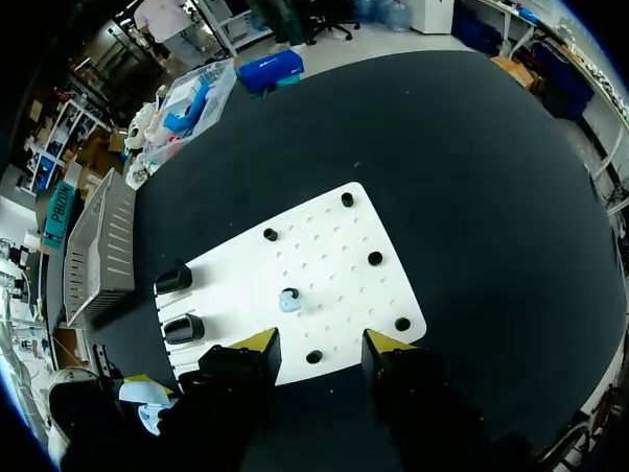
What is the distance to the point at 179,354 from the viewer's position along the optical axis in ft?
0.689

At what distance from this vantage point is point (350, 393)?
16.4cm

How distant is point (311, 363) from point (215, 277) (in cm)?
13.7

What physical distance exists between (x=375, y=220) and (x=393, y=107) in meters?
0.169

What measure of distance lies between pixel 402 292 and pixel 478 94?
33.1 centimetres

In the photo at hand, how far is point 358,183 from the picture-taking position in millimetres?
211

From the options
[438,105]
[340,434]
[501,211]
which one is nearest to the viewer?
[340,434]

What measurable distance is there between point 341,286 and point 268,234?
0.086 m

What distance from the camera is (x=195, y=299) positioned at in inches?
8.75

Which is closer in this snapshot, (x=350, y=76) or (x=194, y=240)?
(x=194, y=240)

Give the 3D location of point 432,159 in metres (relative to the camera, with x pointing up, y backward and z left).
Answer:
(0.087, -0.208, -0.128)

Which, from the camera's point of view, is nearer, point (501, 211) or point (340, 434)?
point (340, 434)

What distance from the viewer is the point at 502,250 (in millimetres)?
163

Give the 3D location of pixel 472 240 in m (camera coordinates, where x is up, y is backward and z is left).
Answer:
(-0.002, -0.175, -0.154)

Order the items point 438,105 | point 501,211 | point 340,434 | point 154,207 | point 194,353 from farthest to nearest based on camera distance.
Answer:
point 154,207 > point 438,105 > point 194,353 > point 501,211 > point 340,434

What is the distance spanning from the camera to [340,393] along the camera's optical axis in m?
0.166

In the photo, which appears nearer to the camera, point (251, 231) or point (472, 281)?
point (472, 281)

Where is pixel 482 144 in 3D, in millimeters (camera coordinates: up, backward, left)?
(118, -198, -206)

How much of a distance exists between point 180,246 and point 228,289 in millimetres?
111

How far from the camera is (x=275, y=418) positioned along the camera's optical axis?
0.557 ft

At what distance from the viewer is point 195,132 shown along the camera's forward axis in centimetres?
42.1

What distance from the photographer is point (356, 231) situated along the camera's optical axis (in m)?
0.199
